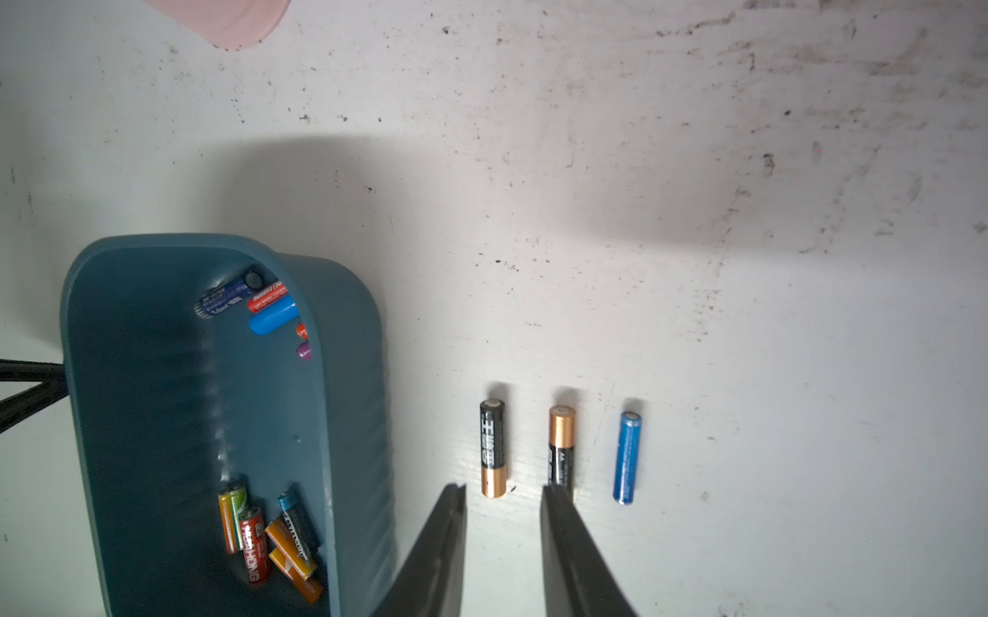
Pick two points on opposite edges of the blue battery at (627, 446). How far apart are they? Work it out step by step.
True size ≈ 4.5 cm
Edge pixels: (621, 503), (632, 411)
Size in the image = √((632 − 621)² + (503 − 411)²) = 93 px
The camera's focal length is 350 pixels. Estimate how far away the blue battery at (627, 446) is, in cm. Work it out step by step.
Distance from the camera = focal length × true size / size in the image = 350 × 4.5 / 93 = 16.9 cm
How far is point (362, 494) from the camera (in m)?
0.186
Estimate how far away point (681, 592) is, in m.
0.184
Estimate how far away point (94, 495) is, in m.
0.196
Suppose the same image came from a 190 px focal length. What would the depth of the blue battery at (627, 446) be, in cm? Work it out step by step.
Distance from the camera = focal length × true size / size in the image = 190 × 4.5 / 93 = 9.2 cm
